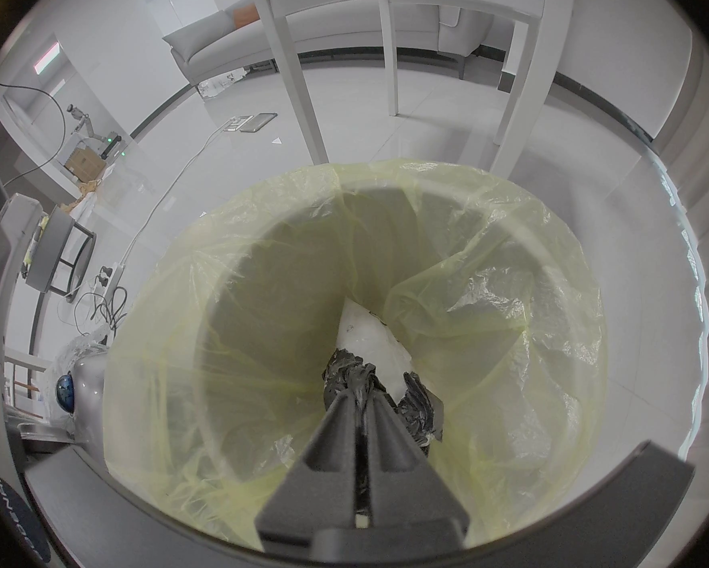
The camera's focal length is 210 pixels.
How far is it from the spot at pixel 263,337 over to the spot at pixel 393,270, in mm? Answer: ~112mm
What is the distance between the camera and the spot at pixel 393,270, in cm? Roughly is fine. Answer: About 16cm.
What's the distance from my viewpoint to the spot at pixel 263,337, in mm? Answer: 141mm, roughly.
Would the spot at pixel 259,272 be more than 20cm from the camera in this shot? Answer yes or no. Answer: no
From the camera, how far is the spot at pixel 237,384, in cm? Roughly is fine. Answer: It's roughly 11cm from the lens.
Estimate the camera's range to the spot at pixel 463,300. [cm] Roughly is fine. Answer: 12cm, roughly.
